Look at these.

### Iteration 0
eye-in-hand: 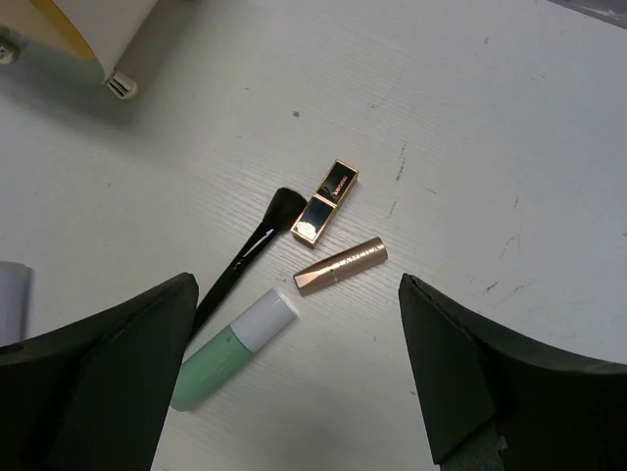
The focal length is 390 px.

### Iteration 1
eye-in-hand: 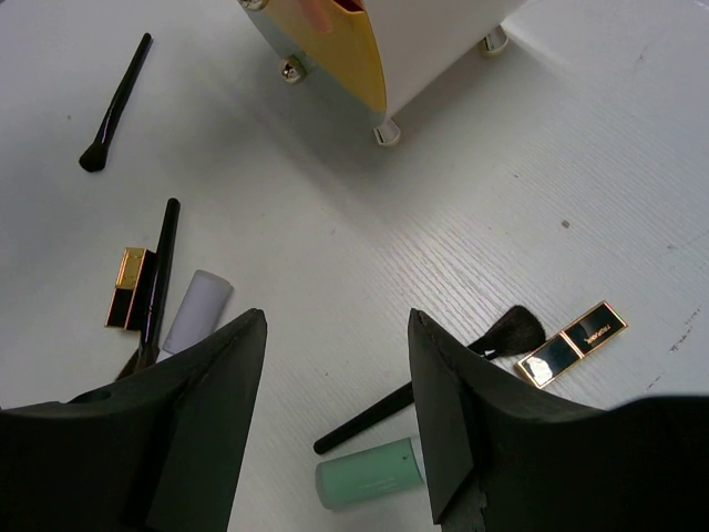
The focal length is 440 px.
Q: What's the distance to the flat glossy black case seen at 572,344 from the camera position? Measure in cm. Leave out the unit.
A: 29.3
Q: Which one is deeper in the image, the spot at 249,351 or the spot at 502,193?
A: spot at 502,193
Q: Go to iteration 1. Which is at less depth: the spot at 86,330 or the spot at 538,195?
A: spot at 538,195
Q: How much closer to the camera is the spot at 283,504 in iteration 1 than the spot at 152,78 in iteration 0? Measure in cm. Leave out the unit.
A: 5.1
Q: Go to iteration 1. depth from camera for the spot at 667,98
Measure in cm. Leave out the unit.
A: 34.6
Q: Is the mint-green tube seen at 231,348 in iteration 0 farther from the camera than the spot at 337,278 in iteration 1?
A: No
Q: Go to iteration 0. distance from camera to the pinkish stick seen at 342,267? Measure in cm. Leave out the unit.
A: 31.6
